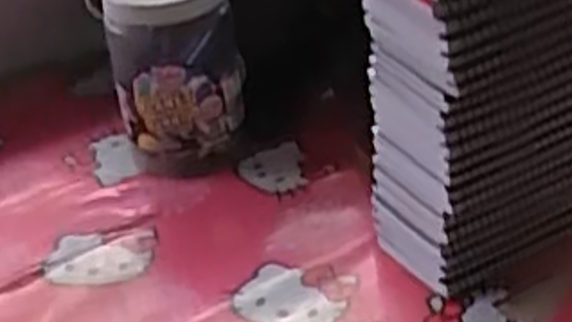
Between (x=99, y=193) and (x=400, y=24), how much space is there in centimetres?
33.7

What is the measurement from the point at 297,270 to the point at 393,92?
0.157 m

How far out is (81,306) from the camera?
2.547ft

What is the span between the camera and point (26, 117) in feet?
3.223

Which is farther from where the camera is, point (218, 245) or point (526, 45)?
point (218, 245)

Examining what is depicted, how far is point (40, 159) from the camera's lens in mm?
931

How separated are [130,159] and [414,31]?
1.206 feet

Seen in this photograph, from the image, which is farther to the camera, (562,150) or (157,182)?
(157,182)

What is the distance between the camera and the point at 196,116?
0.857m

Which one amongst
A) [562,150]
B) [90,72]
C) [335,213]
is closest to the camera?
[562,150]

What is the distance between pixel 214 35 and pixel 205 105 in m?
0.060

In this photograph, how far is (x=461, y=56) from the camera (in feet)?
2.079

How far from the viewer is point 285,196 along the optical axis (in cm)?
84.3

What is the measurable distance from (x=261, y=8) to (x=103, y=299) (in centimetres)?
27.6

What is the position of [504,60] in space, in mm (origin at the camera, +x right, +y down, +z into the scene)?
(133, -61, 657)

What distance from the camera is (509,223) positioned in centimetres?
74.0

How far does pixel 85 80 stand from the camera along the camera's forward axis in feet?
3.509

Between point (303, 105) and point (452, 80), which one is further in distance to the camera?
point (303, 105)

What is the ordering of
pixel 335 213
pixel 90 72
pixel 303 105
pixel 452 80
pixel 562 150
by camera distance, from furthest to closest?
pixel 90 72 > pixel 303 105 > pixel 335 213 > pixel 562 150 > pixel 452 80

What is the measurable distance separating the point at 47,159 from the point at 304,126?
22.5cm

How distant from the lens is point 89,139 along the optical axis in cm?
96.2

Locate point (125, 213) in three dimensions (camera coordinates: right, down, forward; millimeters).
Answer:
(-128, 41, 850)

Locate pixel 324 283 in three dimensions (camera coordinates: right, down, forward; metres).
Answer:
(0.027, 0.086, 0.757)
